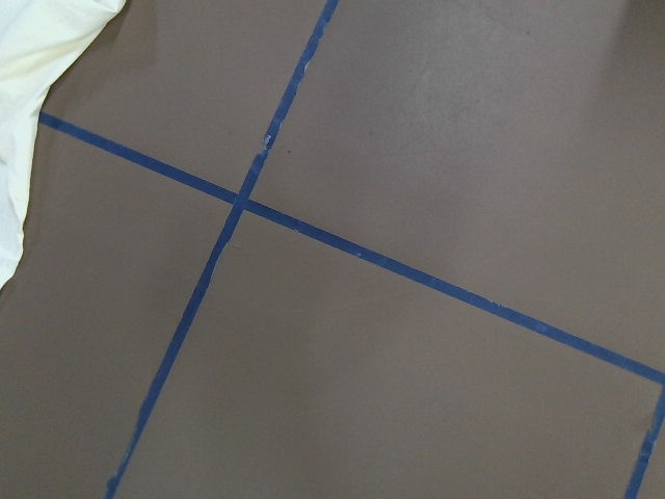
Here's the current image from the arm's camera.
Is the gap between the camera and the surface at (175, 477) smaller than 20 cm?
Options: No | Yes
No
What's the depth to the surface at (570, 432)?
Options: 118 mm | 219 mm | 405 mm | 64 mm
405 mm
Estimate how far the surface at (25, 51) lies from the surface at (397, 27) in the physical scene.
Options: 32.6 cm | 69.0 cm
32.6 cm
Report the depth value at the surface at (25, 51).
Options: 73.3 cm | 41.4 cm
41.4 cm
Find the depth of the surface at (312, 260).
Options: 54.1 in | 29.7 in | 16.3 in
16.3 in
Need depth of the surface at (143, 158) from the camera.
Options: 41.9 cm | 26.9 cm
41.9 cm
